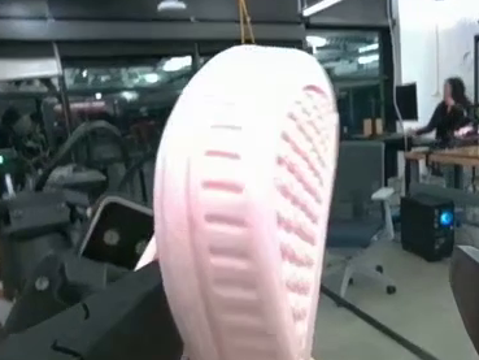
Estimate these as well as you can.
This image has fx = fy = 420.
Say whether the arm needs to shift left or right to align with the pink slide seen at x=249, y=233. left
